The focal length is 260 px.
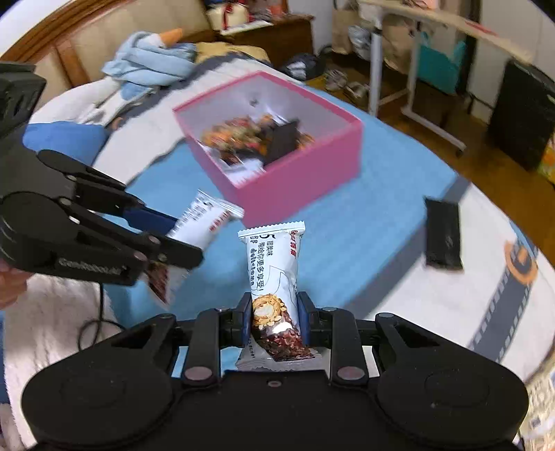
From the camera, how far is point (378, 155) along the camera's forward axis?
0.421m

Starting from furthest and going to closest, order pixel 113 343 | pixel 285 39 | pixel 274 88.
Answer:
1. pixel 285 39
2. pixel 274 88
3. pixel 113 343

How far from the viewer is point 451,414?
35 millimetres

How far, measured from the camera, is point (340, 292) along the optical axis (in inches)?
12.14

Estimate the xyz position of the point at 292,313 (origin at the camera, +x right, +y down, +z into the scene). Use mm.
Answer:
(9, 37, 126)

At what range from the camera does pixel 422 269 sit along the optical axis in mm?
301

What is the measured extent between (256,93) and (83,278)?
0.520 m

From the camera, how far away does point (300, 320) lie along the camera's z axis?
0.121 meters

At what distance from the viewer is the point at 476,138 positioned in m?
1.000

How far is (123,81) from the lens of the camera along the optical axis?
71.9 cm

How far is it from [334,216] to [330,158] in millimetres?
86

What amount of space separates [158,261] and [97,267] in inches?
1.83

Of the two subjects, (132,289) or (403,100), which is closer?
(132,289)

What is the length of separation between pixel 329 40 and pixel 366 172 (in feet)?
5.466

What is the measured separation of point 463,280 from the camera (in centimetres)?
27.9

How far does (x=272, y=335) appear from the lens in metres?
0.116

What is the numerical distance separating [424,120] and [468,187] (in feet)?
3.048

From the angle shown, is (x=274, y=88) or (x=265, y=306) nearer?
(x=265, y=306)

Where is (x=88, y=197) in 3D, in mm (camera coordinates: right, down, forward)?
(-139, -32, 156)

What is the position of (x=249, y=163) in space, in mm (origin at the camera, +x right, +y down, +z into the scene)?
(-44, -138, 454)

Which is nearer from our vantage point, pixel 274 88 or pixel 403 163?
pixel 403 163

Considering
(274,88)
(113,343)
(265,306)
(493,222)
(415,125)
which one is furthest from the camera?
(415,125)

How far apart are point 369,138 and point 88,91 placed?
101.4cm
